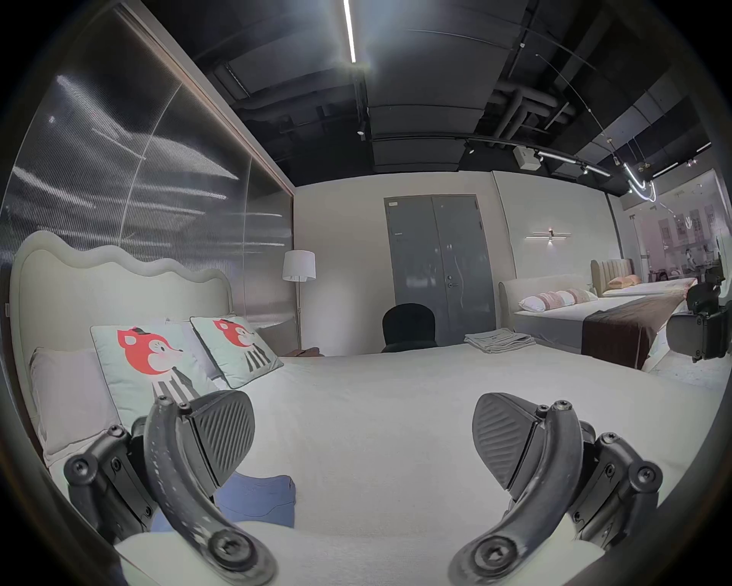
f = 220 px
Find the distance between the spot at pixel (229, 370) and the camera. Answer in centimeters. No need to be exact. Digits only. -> 77
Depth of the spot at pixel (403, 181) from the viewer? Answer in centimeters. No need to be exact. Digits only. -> 291
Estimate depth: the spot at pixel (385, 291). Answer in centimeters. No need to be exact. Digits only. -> 284
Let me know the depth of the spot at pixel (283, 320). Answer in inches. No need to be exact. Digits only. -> 95
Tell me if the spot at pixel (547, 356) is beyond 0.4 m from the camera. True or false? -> true
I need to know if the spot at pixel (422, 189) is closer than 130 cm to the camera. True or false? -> false
